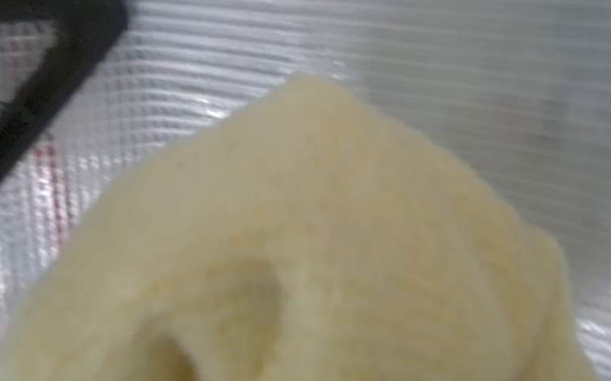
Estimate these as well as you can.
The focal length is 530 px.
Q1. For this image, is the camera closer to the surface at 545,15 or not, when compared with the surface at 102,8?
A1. yes

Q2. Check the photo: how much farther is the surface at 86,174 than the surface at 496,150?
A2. 5.3 centimeters

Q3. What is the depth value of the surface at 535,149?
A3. 10.2 centimeters

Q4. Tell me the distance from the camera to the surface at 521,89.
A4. 9.7 centimeters

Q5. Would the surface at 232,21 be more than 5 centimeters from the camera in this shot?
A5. yes

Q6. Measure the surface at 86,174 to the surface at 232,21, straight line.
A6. 7.3 centimeters

